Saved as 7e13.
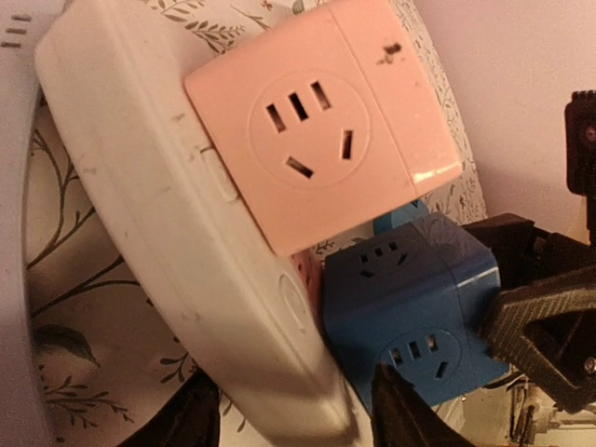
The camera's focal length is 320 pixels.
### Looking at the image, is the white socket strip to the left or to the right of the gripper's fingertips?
left

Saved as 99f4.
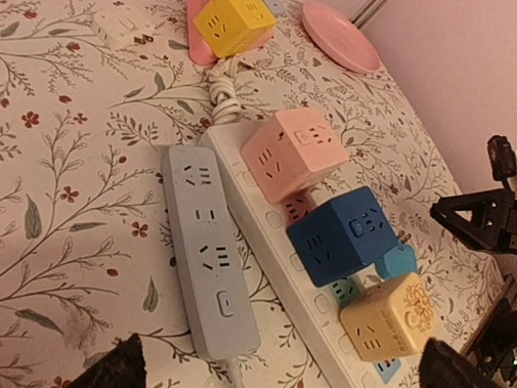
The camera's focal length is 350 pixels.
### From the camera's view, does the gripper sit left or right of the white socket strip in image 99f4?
left

